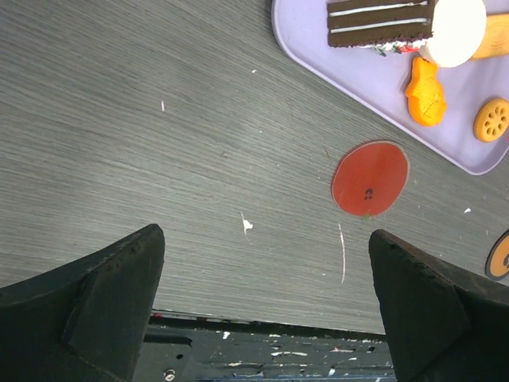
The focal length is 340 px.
Query: To remove the orange fish-shaped cookie from the shot by discarding one half, right or left, which half goes?
Options: right | left
Result: right
Query: Moving sideways, through which edge could the orange coaster at x=372, y=171 leave the frame after the shorter trip: right or left?
Options: left | right
Result: right
Query: If air were blown at the orange coaster at x=372, y=171 from the outside inward toward the photo's middle, which way would the orange coaster at x=372, y=171 be pushed, right or left?
Options: left | right
Result: left
